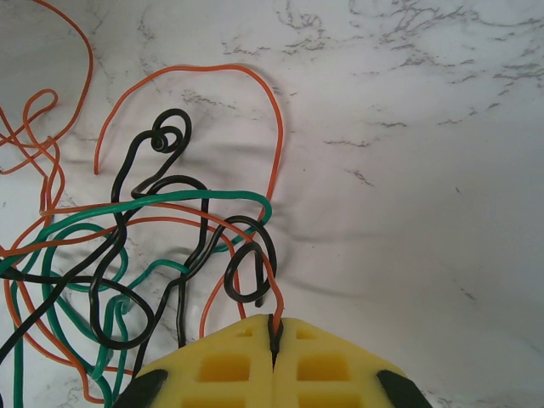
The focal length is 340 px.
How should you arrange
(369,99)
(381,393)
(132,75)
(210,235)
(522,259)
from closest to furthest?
(381,393)
(522,259)
(369,99)
(210,235)
(132,75)

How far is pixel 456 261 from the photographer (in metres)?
0.107

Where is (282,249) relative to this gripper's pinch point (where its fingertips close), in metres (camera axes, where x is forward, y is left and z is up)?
(0.038, -0.004, 0.019)

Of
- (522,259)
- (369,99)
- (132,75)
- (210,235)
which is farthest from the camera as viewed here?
(132,75)

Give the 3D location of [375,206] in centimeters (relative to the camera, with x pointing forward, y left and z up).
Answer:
(11.9, -3.6, 0.0)

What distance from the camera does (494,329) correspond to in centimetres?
10.2

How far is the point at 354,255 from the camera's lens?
120mm

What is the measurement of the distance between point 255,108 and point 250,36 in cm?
3.3

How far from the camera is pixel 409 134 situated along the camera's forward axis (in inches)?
4.56

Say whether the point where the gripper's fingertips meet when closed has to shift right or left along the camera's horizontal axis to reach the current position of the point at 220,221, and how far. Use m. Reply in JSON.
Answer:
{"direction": "left", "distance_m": 0.020}

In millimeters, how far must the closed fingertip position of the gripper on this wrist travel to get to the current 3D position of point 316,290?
35

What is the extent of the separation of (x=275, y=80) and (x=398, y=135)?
0.179 ft

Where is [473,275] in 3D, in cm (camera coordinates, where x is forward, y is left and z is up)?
(10.5, -6.3, -2.2)

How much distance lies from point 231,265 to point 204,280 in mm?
29

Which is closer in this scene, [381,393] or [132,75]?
[381,393]

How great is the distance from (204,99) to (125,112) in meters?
0.048

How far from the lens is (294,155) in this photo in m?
0.132

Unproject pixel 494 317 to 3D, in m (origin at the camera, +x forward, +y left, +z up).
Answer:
(0.102, -0.068, -0.034)

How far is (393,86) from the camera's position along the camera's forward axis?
119mm

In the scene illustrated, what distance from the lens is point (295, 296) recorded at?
12.8cm

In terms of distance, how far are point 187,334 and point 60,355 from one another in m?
0.084

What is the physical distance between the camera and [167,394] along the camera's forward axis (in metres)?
0.057

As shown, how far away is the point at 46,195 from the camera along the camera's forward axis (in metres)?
0.188

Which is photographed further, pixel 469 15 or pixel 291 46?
pixel 291 46

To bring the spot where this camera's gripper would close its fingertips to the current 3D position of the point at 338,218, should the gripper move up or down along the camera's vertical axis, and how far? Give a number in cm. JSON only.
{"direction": "up", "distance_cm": 3.1}

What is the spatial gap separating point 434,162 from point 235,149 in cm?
7.7

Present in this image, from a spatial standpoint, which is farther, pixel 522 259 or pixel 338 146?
pixel 338 146
